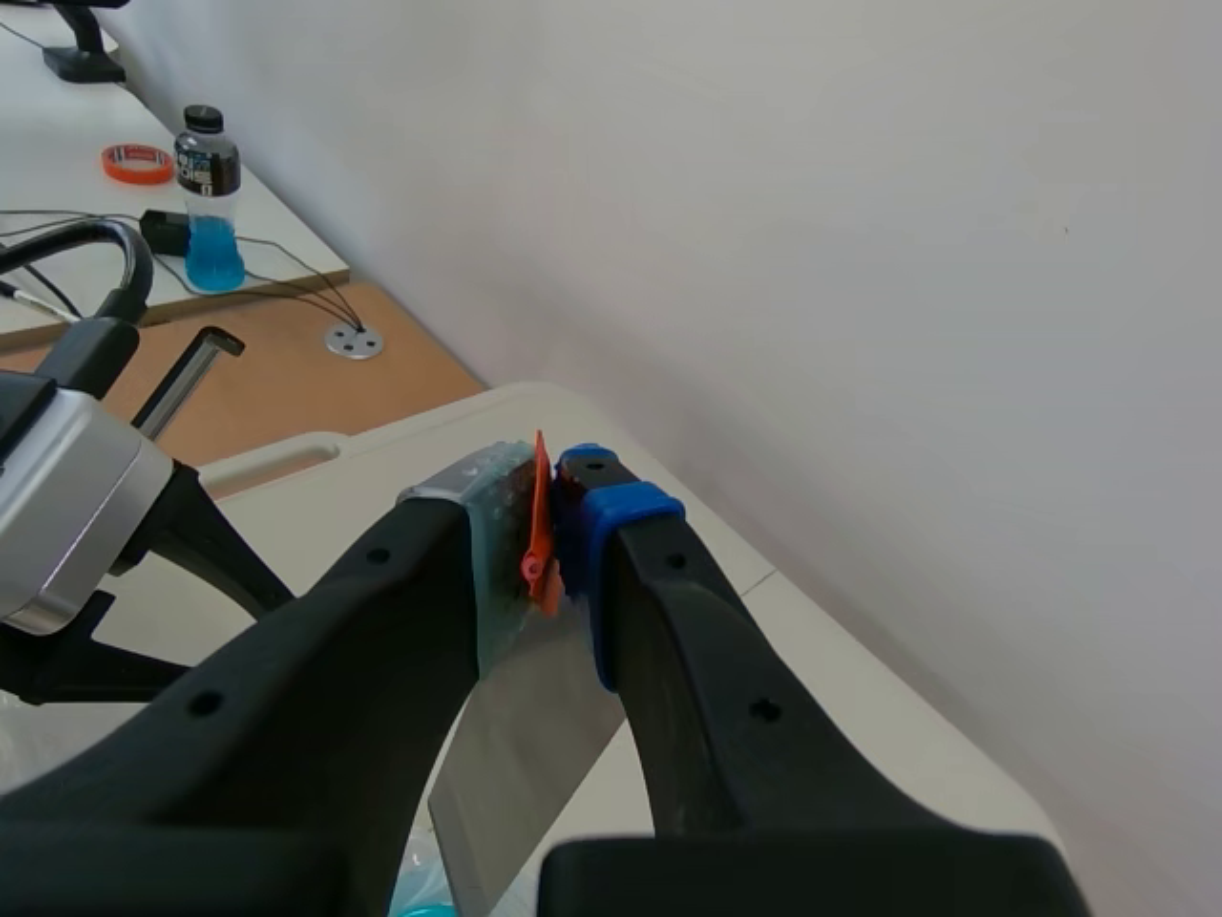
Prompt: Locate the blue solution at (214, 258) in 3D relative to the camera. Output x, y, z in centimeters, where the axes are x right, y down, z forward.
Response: (-51.7, -24.8, 93.8)

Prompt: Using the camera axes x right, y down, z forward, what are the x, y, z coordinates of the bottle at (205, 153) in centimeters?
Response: (-47.2, -34.0, 83.5)

